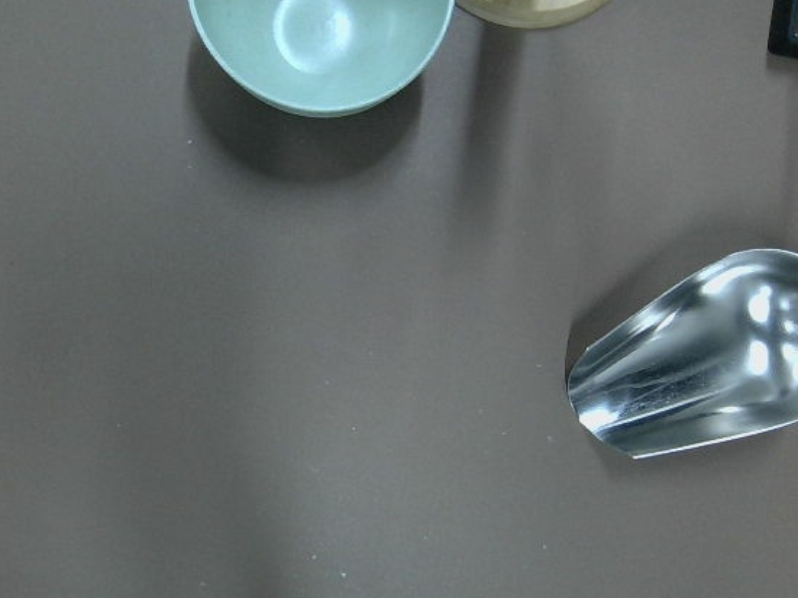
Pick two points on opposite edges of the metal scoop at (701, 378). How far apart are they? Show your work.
True size ≈ 9.3 cm
Edges: (680, 282), (716, 443)
Apparent size = √((716 − 680)² + (443 − 282)²) = 165 px
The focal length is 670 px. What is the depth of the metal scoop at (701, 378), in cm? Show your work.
Depth = focal length × true size ÷ apparent size = 670 × 9.3 ÷ 165 = 37.8 cm
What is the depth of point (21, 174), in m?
0.38
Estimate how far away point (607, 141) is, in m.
0.40
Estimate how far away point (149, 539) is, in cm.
37.7
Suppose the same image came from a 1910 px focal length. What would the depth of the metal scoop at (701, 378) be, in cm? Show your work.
Depth = focal length × true size ÷ apparent size = 1910 × 9.3 ÷ 165 = 107.7 cm
